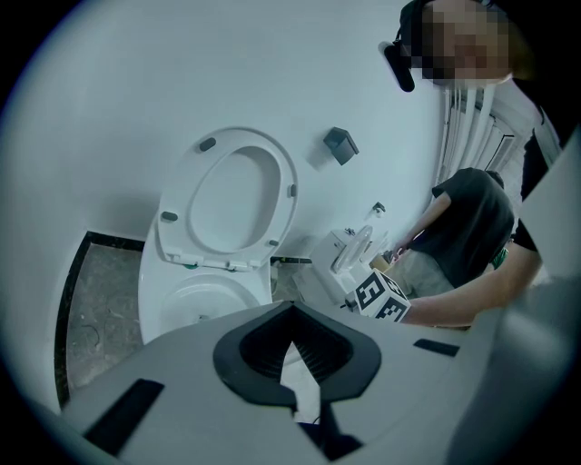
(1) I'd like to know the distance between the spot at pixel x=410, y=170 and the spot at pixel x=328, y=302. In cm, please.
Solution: 173.7cm
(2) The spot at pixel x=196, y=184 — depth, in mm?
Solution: 278mm
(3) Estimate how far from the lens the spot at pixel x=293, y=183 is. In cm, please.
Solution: 40.9cm
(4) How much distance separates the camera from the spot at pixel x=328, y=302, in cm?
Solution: 108.8cm
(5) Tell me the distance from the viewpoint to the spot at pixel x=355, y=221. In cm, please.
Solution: 139.5cm
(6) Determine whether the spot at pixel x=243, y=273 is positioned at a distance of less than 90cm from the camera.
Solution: Yes
